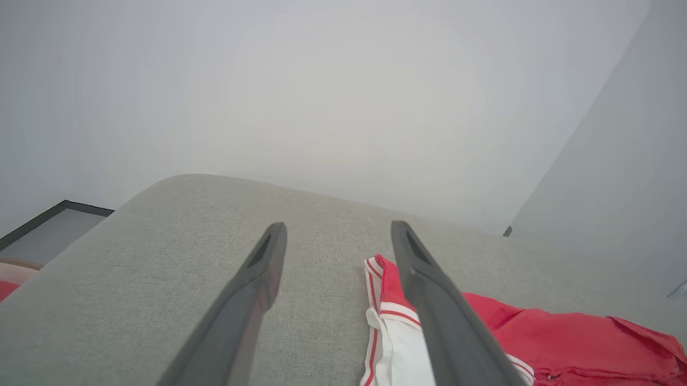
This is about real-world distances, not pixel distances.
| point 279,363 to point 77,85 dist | 805 mm |
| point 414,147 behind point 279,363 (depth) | 407 mm |
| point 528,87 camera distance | 544 mm |
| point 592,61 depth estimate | 512 mm |
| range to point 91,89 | 612 mm |
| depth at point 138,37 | 542 mm |
